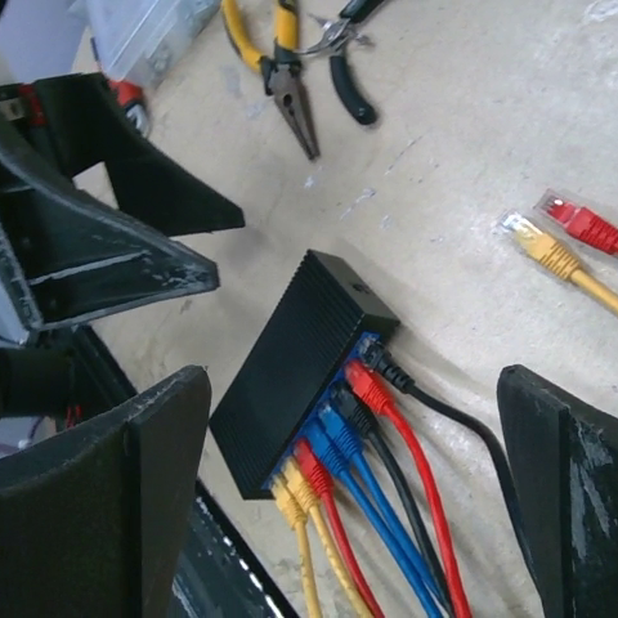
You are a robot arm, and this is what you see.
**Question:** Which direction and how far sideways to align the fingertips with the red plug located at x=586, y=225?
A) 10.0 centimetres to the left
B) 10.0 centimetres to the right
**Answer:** B

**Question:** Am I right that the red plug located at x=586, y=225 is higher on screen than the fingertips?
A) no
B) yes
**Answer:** B

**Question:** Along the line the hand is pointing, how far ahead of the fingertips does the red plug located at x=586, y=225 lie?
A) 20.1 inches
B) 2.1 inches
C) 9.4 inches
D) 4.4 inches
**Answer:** D

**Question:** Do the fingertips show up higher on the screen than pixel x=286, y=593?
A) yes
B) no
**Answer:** A

